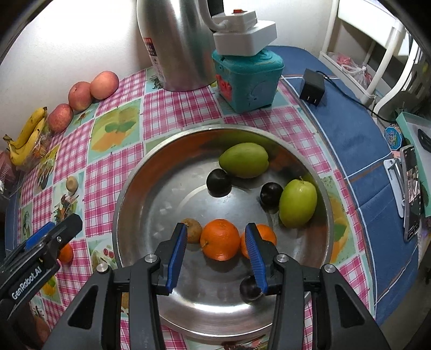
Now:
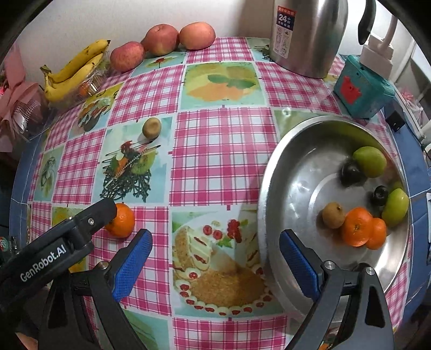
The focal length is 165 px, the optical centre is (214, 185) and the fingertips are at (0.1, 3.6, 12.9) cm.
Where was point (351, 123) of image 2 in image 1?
[209, 129]
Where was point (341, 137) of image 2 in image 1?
[212, 143]
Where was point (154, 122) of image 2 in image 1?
[70, 180]
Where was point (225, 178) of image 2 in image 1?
[110, 212]
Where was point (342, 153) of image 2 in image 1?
[214, 159]
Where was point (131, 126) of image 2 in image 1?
[64, 182]
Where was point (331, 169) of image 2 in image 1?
[198, 182]
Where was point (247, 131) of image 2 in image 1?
[124, 171]
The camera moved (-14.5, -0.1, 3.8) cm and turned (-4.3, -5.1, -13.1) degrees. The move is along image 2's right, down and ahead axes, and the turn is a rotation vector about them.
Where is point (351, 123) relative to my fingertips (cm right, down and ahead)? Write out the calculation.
Match in image 1: (209, 129)
Lens distortion: too large to triangulate
Depth by eye ≈ 14.4 cm
Right of the camera ≈ 17.1 cm
Down from the camera ≈ -7.8 cm
Offset = (right, down, depth) − fingertips = (17.1, -7.8, 14.4) − (0.1, 3.6, 12.9) = (17.0, -11.4, 1.5) cm
Would the fingertips close on that exact spot? no
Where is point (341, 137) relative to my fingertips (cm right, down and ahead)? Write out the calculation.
Match in image 1: (212, 143)
Lens distortion: too large to triangulate
Depth by eye ≈ 15.9 cm
Right of the camera ≈ 16.3 cm
Down from the camera ≈ -6.2 cm
Offset = (right, down, depth) − fingertips = (16.3, -6.2, 15.9) − (0.1, 3.6, 12.9) = (16.2, -9.8, 3.0) cm
Would the fingertips close on that exact spot? no
